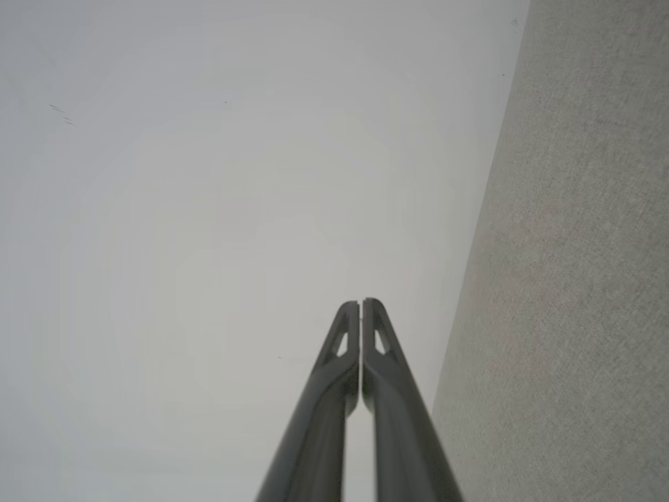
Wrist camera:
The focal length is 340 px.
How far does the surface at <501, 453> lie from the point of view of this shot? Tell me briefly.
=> The depth is 29.0 cm.
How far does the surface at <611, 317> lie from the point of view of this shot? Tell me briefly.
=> The depth is 17.2 cm.
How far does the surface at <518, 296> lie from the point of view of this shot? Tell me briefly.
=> The depth is 27.3 cm.
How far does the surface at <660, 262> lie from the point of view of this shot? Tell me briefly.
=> The depth is 14.5 cm.
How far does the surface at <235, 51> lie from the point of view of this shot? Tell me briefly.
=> The depth is 45.6 cm.
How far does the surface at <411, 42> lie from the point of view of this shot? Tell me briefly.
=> The depth is 44.7 cm.
